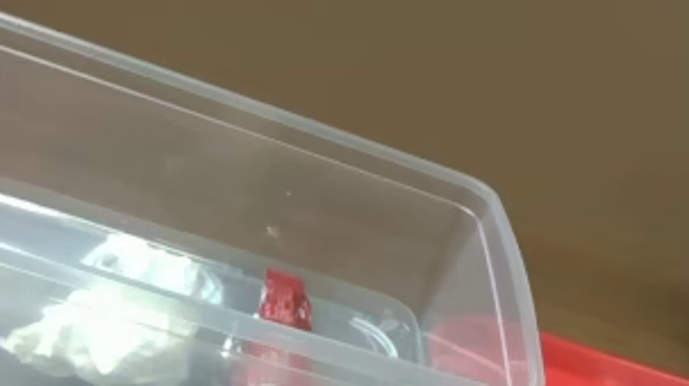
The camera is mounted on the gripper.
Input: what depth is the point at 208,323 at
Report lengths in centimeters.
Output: 22.5
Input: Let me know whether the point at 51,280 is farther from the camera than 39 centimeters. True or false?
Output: false
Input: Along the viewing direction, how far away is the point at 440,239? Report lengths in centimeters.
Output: 40.4
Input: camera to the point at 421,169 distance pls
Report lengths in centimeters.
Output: 39.0
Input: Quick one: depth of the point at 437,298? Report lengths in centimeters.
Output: 40.4
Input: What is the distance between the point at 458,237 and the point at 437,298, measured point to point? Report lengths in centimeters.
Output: 3.7
